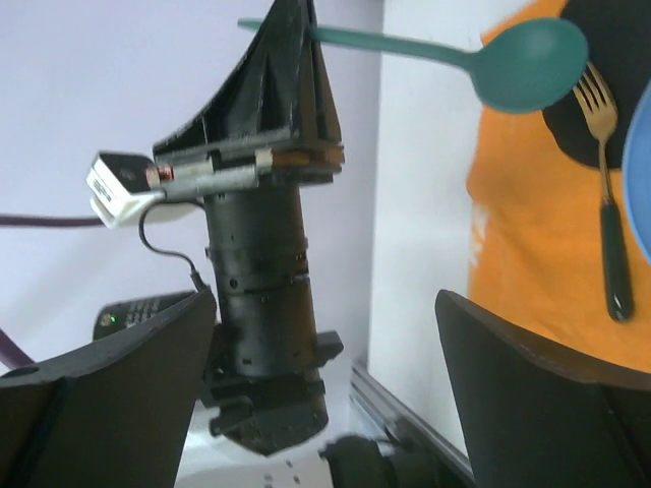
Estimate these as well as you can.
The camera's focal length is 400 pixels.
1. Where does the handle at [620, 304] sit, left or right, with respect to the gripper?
For the handle at [620, 304], it's right.
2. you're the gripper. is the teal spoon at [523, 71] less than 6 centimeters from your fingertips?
no
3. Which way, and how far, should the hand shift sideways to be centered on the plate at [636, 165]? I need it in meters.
It's 0.194 meters to the right.
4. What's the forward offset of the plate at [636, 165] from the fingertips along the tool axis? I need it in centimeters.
About 11.5 centimeters, forward only.
